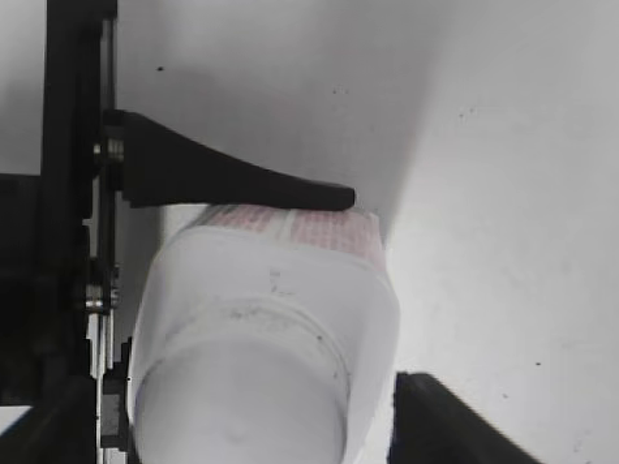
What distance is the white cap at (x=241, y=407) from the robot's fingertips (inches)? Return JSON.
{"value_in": 0.3}

